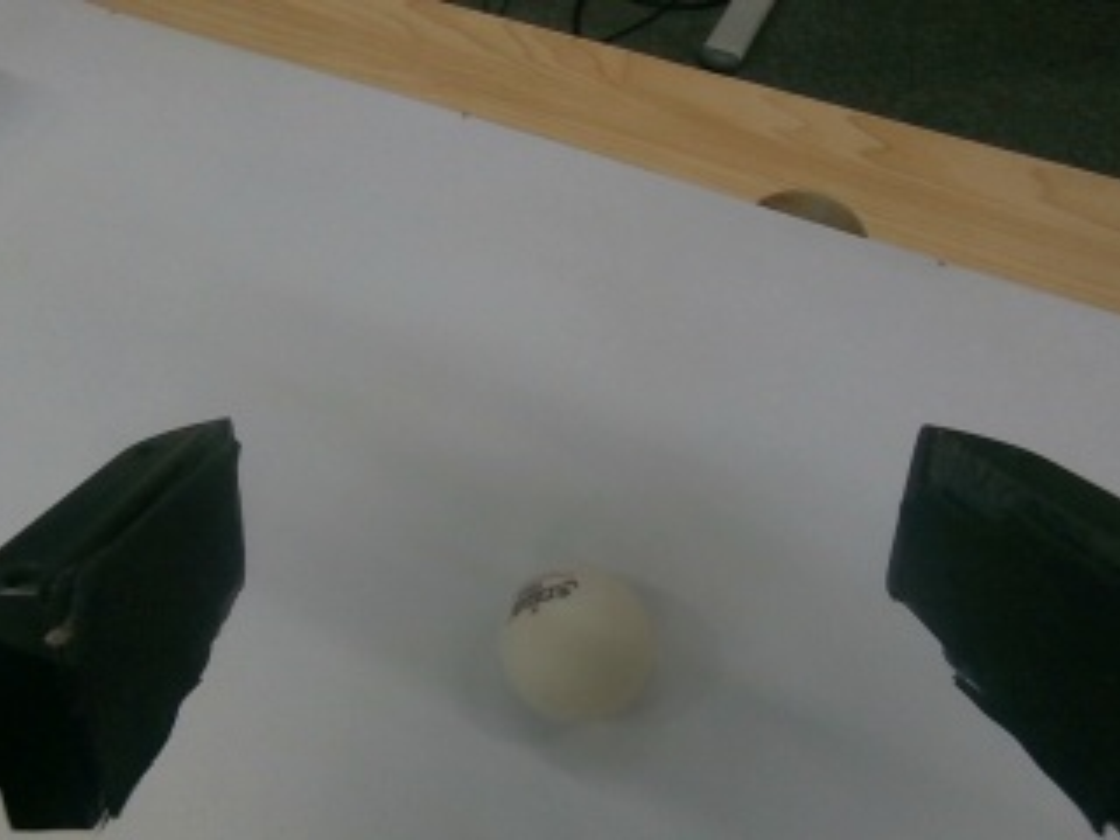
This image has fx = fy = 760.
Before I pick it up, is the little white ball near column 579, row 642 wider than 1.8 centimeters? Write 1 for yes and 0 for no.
1
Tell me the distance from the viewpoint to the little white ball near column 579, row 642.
19 centimeters
